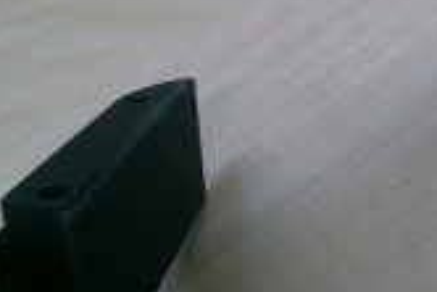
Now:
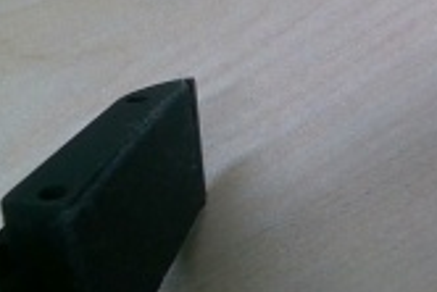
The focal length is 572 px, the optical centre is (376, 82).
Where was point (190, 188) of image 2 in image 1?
on the gripper
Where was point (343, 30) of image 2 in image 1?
[260, 81]
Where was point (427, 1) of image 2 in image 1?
[348, 44]
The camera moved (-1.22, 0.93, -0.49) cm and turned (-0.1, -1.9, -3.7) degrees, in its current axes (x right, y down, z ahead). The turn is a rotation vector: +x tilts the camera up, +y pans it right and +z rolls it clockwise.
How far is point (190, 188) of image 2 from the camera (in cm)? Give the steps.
In image 1: it moves with the camera, so can't triangulate
Depth by eye ~ 8.5 cm
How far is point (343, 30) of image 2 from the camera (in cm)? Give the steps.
In image 1: (260, 81)
Lens distortion: small
With the camera's turn undone = (260, 81) rotated by (0.1, 1.9, 3.7) degrees = (280, 73)
Shift in x = 280 - 343 = -63 px
Pixels from centre = 280 - 376 = -96 px
Depth = (focal length * move right - pixels from centre * move ahead) / shift = (572 * (-1.22) - (-96) * (-0.49)) / (-63) = (-697.84 - 47.04) / (-63) = -744.88 / (-63) = 11.8 cm
